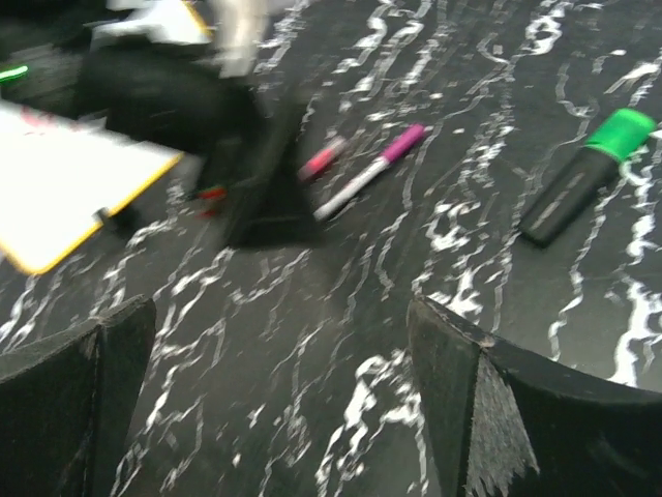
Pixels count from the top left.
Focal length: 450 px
Straight-line distance, point (222, 347) to point (633, 229)?
A. 31 cm B. 21 cm C. 47 cm D. 14 cm
-> A
Point (633, 229) closer than point (228, 132)?
A. No B. Yes
-> A
Could you work out the distance between point (58, 153) and point (428, 471)?
A. 184 cm B. 117 cm C. 75 cm D. 48 cm
-> D
Along the optical axis, what's the offset from point (428, 471) to point (222, 347)?
A. 10 cm B. 16 cm
-> A
For this photo, is point (584, 132) or point (58, 153) closer to the camera?
A. point (584, 132) B. point (58, 153)
-> A
Determine whether point (266, 342) is positioned at a distance of less than 88 cm from the camera.
A. Yes B. No
-> A
